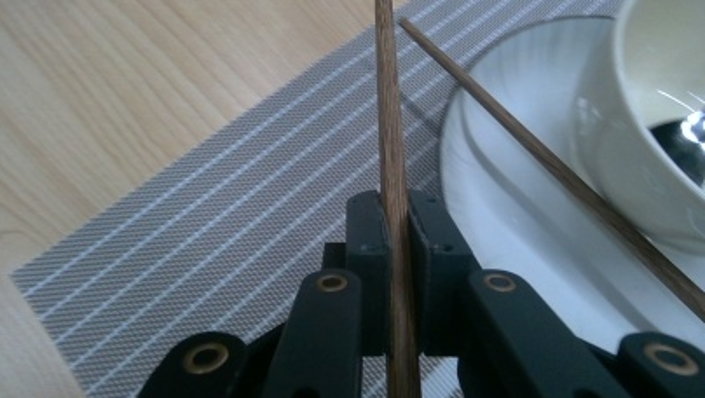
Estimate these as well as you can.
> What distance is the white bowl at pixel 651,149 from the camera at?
0.116 metres
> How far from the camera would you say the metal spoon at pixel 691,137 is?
0.158 metres
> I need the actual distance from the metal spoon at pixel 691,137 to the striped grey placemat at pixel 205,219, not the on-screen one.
0.217 metres
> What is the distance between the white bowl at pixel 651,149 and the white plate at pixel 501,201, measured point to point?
0.069 metres
